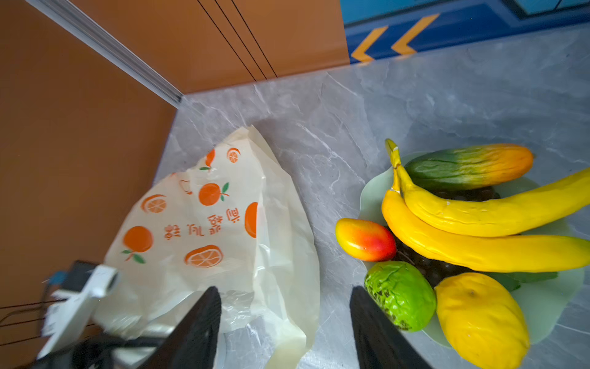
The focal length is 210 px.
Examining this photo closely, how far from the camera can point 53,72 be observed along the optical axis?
0.49m

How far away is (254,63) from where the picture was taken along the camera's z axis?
55.8 cm

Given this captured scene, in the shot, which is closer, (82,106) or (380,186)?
(380,186)

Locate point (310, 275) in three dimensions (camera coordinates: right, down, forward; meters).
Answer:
(0.035, 0.143, 0.334)

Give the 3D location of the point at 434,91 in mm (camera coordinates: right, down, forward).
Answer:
(268, -153, 381)

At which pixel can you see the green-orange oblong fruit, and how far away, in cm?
(469, 166), 24.4 cm

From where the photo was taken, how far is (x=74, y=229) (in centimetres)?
54.2

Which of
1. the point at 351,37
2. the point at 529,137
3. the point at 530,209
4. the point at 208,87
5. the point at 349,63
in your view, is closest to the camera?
the point at 530,209

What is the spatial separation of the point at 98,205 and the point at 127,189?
7.9 centimetres

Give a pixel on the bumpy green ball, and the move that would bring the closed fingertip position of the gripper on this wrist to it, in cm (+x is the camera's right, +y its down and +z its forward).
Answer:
(400, 295), offset (11.9, 6.4, 12.6)

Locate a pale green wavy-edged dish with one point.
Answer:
[542, 303]

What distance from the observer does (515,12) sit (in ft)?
1.12

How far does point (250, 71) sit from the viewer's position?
0.59 metres

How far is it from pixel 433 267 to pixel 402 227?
70 millimetres

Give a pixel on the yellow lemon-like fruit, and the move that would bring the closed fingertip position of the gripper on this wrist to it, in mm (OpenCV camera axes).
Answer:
(481,319), offset (176, 68, 93)

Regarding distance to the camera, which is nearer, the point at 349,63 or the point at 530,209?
the point at 530,209

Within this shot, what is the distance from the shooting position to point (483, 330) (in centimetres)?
18.7

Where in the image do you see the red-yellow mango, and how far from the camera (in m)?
[366, 239], 0.270 m

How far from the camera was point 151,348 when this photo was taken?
26.4cm

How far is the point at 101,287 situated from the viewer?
22.9cm

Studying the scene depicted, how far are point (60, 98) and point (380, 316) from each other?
2.537 feet

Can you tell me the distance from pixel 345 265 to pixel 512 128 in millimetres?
326
